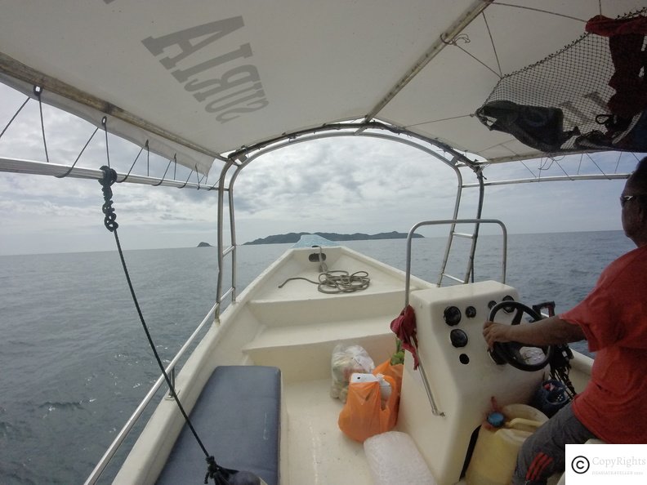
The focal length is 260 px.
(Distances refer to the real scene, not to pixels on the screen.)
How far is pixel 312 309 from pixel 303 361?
695mm

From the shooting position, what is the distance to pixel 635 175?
3.35 feet

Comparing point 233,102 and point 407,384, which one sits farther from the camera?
point 407,384

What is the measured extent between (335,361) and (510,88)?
2.45m

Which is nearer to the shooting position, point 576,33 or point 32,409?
point 576,33

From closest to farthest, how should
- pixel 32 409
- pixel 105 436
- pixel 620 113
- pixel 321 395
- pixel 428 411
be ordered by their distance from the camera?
pixel 620 113 < pixel 428 411 < pixel 321 395 < pixel 105 436 < pixel 32 409

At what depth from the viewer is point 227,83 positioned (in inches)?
52.2

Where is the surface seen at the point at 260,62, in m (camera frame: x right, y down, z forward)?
(-0.30, -0.86, 1.27)

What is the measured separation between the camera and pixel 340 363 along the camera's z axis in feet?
7.84

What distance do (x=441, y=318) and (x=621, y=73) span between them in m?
1.36

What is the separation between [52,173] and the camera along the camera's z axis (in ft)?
3.15

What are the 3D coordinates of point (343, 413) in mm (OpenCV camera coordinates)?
(146, 1248, 1927)

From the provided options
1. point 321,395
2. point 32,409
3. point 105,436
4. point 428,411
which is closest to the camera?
point 428,411

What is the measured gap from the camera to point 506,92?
5.51 feet

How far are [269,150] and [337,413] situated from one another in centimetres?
251

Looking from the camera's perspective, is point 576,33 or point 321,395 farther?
point 321,395

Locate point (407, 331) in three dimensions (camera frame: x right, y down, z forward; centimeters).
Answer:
(53, 56, 167)

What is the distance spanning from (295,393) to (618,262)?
2.46 metres

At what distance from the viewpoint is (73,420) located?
346 cm

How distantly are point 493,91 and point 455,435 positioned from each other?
208 centimetres

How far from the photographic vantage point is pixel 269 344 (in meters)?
2.70

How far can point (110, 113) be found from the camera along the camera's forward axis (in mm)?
1198

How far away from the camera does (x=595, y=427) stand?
3.43ft
